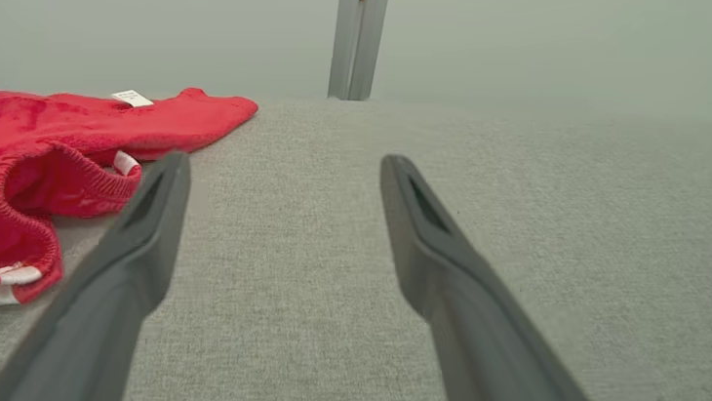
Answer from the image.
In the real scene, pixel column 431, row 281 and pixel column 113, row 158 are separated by 0.283 meters, point to point.
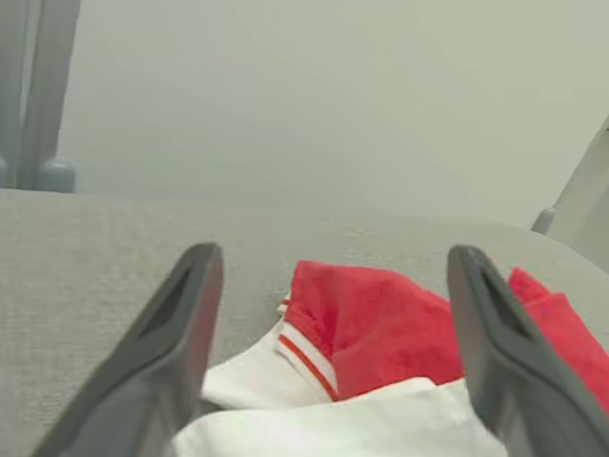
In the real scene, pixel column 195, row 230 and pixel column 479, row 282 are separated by 0.316 meters, point to point.
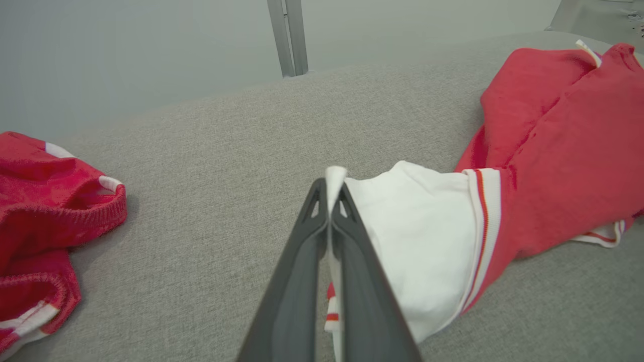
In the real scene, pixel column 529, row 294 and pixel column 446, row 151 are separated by 0.127 meters, point to point.
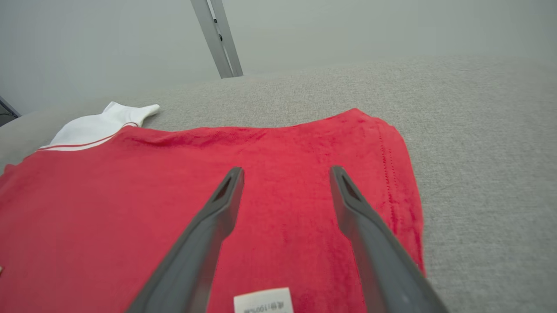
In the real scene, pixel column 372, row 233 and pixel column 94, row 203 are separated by 0.221 meters, point to point.
